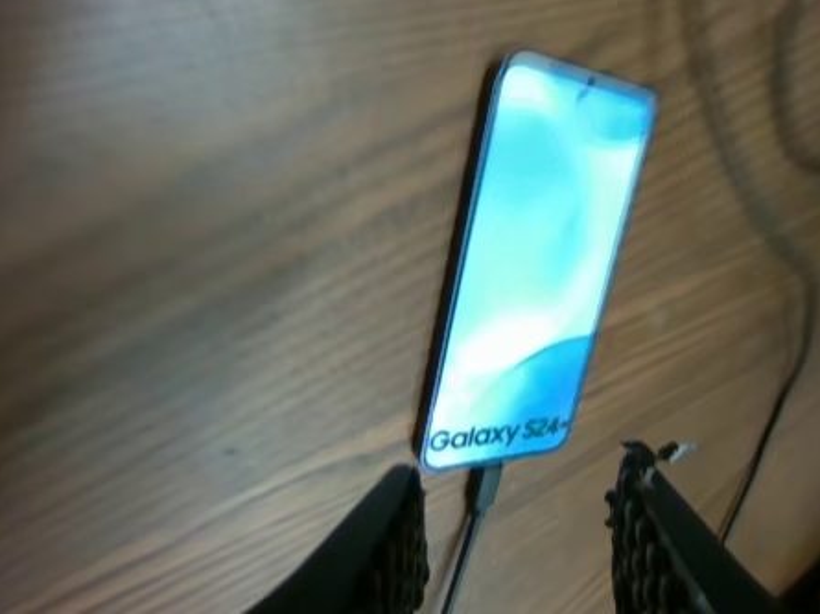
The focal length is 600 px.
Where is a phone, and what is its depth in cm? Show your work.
Pixel: (562, 135)
Endpoints: (476, 463), (580, 69)
Size in the image = sqrt((580 - 476)^2 + (463 - 69)^2) = 407 px
Real size: about 15.9 cm
Distance from the camera = focal length * real size / size in the image = 600 * 15.9 / 407 = 23.4 cm
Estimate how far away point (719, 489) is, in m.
0.393
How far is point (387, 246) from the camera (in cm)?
20.4
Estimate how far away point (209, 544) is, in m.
0.202
